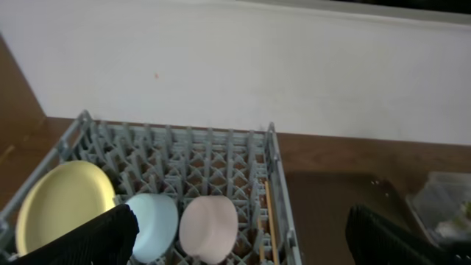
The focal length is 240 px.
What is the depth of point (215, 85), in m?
0.644
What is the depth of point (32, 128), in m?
0.663
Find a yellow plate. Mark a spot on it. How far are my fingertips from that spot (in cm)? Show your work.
Where the fingertips would meet: at (234, 217), depth ≈ 9.5 cm
Yellow plate: at (71, 195), depth ≈ 39.1 cm
Ahead = object depth - fingertip depth = 39.1 - 9.5 = 29.6 cm
Right of the fingertips ≈ -27.4 cm
Down from the fingertips ≈ 7.0 cm
Total distance = √(ahead² + right² + down²) = √(29.6² + (-27.4)² + 7.0²) = 40.9 cm
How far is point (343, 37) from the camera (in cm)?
56.9
